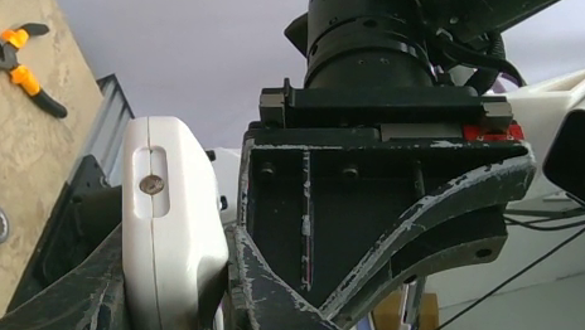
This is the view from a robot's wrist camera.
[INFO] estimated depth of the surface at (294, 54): 78 cm.
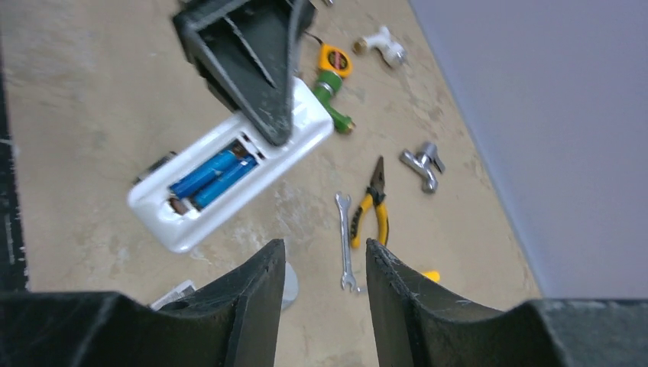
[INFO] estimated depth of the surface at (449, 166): 62 cm.
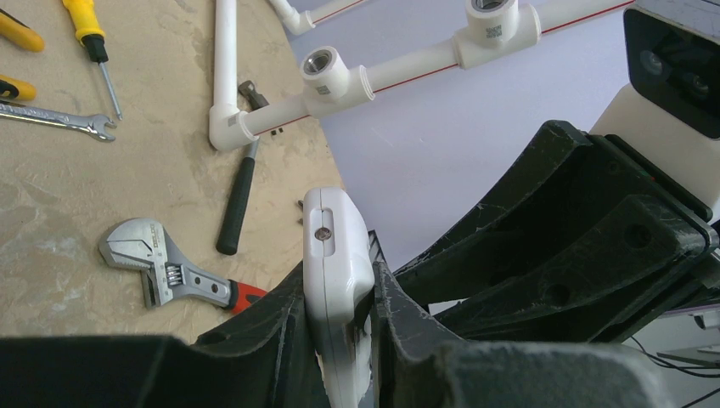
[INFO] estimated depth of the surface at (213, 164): 39 cm.
